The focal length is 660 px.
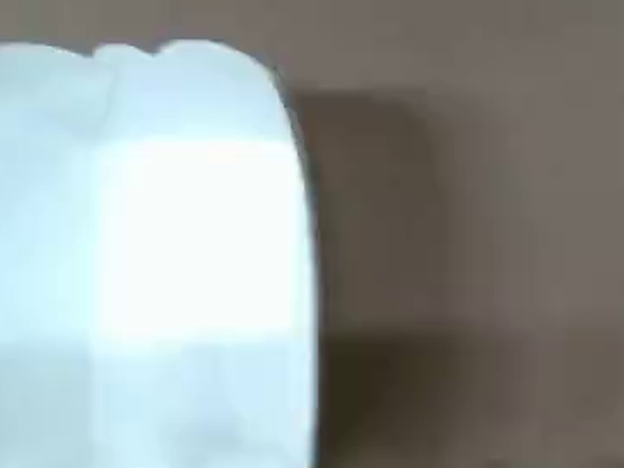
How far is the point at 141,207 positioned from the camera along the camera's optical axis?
0.186m

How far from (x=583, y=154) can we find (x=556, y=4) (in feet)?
0.122

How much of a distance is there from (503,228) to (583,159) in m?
0.025

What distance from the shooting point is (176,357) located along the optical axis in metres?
0.184

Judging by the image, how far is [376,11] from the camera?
17.4 centimetres

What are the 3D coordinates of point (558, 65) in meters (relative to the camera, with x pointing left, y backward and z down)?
(-0.059, -0.155, -0.041)

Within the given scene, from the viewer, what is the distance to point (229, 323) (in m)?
0.177

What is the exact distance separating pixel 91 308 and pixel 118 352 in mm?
15

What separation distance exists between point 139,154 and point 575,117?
0.113 meters

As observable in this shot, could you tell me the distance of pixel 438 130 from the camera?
0.549 feet

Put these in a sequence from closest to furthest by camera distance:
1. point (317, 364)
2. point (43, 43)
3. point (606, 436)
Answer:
point (606, 436)
point (317, 364)
point (43, 43)

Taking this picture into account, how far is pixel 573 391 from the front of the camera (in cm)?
15.4

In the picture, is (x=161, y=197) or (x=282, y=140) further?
(x=161, y=197)

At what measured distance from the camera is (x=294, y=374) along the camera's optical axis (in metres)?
0.166

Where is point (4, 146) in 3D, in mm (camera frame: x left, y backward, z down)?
(77, -175, -22)

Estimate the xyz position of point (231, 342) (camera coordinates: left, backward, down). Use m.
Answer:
(0.021, -0.177, 0.029)

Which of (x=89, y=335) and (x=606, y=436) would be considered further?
(x=89, y=335)

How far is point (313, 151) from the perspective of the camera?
18.1 centimetres

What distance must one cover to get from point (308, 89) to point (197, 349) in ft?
0.251

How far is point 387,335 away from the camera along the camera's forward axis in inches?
6.81

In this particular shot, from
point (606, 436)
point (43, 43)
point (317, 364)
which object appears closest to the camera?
point (606, 436)

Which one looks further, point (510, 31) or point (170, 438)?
point (170, 438)

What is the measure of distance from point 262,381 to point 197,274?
3.4 cm
